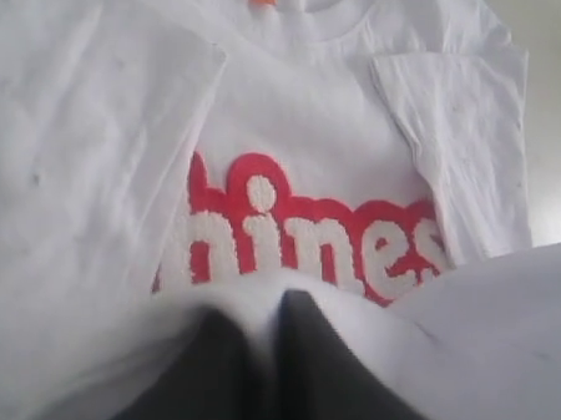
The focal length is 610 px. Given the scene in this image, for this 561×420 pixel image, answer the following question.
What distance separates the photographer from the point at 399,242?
0.35 meters

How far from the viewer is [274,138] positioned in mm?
309

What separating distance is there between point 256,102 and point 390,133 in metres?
0.11

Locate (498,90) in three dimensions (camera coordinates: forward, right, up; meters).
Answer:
(0.486, 0.171, 0.094)

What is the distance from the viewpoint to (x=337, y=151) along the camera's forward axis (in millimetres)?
339

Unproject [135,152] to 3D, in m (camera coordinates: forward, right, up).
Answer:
(0.251, -0.060, 0.024)

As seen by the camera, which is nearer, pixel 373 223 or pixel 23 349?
pixel 23 349

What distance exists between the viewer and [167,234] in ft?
0.84

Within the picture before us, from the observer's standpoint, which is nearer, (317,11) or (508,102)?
(317,11)

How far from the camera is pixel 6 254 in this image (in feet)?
0.71

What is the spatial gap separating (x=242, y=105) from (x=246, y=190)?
0.141ft

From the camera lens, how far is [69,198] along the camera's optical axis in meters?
0.23

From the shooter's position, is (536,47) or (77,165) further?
(536,47)

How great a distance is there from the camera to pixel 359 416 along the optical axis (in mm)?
77

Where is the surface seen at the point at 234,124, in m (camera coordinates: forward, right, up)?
(0.294, -0.022, 0.041)

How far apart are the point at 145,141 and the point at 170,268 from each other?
0.05 metres

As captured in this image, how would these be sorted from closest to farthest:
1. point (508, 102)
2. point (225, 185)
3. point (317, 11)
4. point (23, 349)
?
point (23, 349) → point (225, 185) → point (317, 11) → point (508, 102)

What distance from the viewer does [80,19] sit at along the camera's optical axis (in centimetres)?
25.7

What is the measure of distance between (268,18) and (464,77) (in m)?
0.19

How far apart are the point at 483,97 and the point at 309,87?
0.618 ft

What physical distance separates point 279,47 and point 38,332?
0.650ft

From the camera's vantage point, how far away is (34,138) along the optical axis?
0.23 m

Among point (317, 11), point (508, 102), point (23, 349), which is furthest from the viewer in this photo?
point (508, 102)
